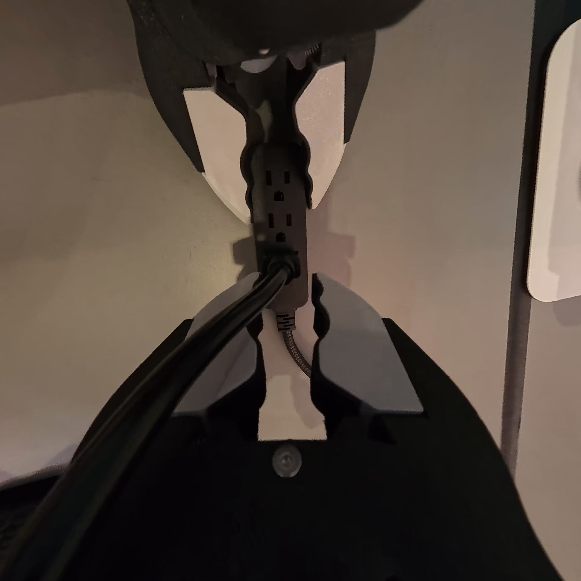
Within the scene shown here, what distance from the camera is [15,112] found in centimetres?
16.2

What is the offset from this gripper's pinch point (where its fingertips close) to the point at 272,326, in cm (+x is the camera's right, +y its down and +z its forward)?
(-1.5, 3.9, 7.6)

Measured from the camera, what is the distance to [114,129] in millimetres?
171

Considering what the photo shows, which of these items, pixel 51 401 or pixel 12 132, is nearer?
pixel 12 132

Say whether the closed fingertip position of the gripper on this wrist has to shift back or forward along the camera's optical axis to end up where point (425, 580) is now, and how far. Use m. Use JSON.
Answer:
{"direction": "back", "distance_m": 0.109}

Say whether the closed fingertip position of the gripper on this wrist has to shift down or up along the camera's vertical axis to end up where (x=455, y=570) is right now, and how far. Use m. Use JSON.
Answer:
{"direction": "down", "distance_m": 0.049}

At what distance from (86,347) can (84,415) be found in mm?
69

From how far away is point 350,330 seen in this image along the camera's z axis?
8.9 centimetres

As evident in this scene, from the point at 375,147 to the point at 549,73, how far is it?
0.473ft

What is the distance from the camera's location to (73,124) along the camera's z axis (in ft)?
0.55

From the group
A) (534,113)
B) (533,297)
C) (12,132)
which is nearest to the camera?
(12,132)

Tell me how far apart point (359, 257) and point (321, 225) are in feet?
0.14

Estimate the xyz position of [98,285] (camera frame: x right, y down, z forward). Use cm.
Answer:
(-15.5, -0.4, 19.7)

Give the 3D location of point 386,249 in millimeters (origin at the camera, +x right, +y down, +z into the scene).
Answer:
(85, -36, 215)

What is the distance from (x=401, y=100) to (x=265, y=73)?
104 millimetres

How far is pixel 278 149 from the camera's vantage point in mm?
165

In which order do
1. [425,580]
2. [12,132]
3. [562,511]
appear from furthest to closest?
[562,511], [12,132], [425,580]

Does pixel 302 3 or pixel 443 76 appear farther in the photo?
pixel 443 76

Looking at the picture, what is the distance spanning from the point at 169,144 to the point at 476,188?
25.1 cm

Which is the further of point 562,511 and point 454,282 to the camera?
point 562,511

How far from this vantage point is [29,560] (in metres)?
0.04

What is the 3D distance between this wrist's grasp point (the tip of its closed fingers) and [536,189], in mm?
239

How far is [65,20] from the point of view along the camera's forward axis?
15.3 centimetres

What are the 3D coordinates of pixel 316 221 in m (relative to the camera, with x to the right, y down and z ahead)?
(0.021, -0.058, 0.203)

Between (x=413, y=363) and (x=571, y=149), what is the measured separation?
0.907 feet

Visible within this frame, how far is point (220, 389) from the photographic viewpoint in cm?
6.9

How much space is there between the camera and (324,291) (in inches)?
4.37
